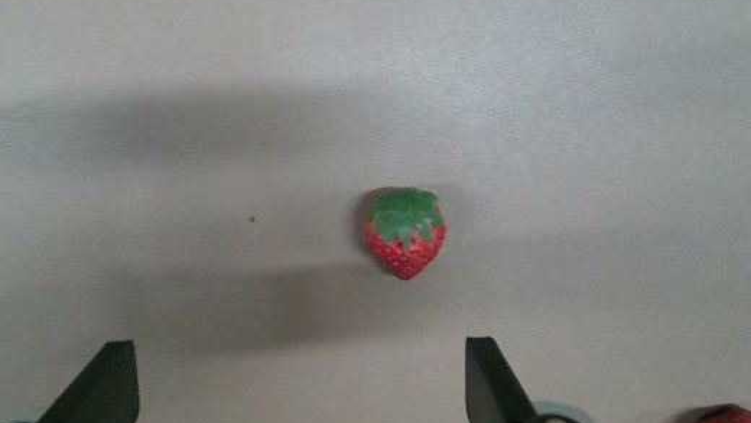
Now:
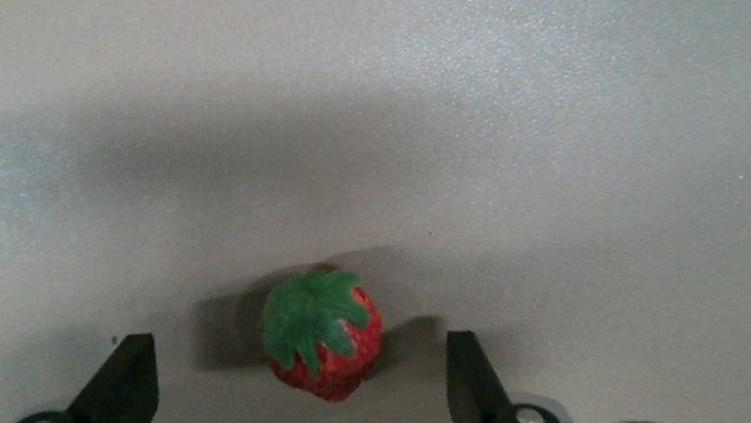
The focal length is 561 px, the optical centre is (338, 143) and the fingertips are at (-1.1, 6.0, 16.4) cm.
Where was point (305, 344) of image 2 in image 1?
[405, 230]
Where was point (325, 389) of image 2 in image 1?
[407, 264]
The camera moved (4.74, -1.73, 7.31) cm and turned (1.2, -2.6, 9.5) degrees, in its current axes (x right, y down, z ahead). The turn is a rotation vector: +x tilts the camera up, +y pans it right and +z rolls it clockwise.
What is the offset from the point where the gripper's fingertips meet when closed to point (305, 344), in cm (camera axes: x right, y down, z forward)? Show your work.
In image 1: (405, 230)
Lens distortion: small
With the camera's turn undone = (405, 230) rotated by (-1.2, 2.6, -9.5) degrees = (446, 228)
Disparity in x = 446 - 305 = 141 px
Pixels from centre = 446 - 338 = 108 px
Depth = (focal length · move right - pixels from centre · move ahead) / disparity = (561 · 4.74 - 108 · 7.31) / 141 = (2659.14 - 789.48) / 141 = 1869.66 / 141 = 13.3 cm
Right of the camera = (x - centre x) · depth / focal length = (305 - 338) · 13.3 / 561 = -0.8 cm
Down from the camera = (y - centre y) · depth / focal length = (344 - 143) · 13.3 / 561 = 4.8 cm
From the fingertips = (right, down, depth) - fingertips = (-0.8, 4.8, 13.3) - (-1.1, 6.0, 16.4) = (0.3, -1.2, -3.1) cm
Would closing now pinch that exact spot? maybe
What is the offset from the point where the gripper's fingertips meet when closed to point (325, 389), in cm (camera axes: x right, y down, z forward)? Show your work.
In image 1: (407, 264)
Lens distortion: small
With the camera's turn undone = (407, 264) rotated by (-1.2, 2.6, -9.5) degrees = (454, 262)
Disparity in x = 454 - 325 = 129 px
Pixels from centre = 454 - 338 = 116 px
Depth = (focal length · move right - pixels from centre · move ahead) / disparity = (561 · 4.74 - 116 · 7.31) / 129 = (2659.14 - 847.96) / 129 = 1811.18 / 129 = 14.0 cm
Right of the camera = (x - centre x) · depth / focal length = (325 - 338) · 14.0 / 561 = -0.3 cm
Down from the camera = (y - centre y) · depth / focal length = (389 - 143) · 14.0 / 561 = 6.1 cm
From the fingertips = (right, down, depth) - fingertips = (-0.3, 6.1, 14.0) - (-1.1, 6.0, 16.4) = (0.8, 0.1, -2.4) cm
Would closing now pinch that exact spot? yes
